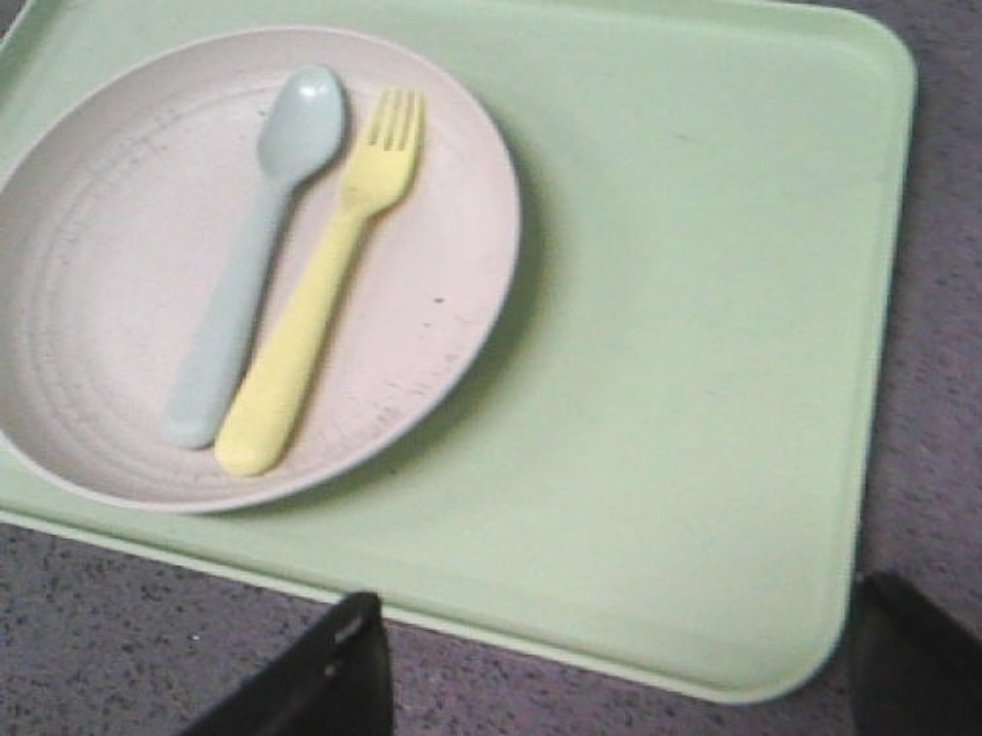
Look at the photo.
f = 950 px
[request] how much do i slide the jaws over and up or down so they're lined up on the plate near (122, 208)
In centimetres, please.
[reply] 19.4 cm left, 0.8 cm up
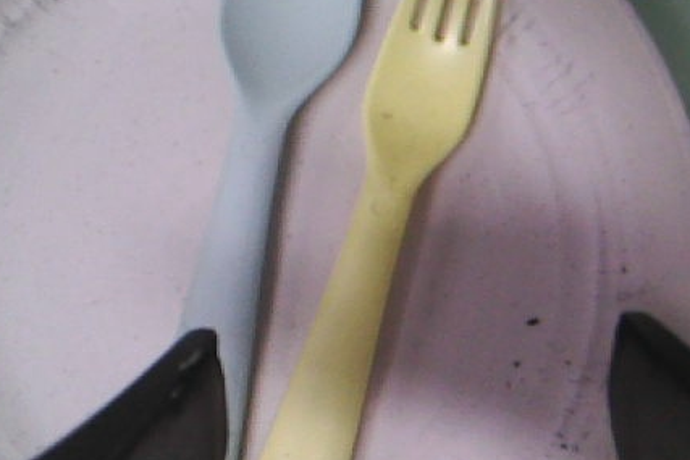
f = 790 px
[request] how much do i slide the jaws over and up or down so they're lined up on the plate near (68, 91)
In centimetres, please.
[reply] 8.6 cm left, 2.0 cm up
